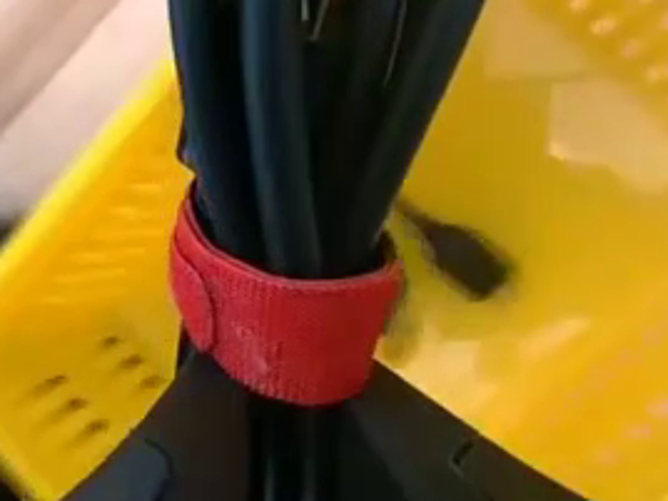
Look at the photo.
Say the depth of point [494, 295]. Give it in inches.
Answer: About 8.1 in.
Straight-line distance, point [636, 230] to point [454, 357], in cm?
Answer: Around 5.2 cm.
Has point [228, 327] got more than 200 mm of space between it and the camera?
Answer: no
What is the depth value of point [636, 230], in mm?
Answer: 199 mm.
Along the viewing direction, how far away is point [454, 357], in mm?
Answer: It's roughly 211 mm from the lens.
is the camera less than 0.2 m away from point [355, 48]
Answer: yes
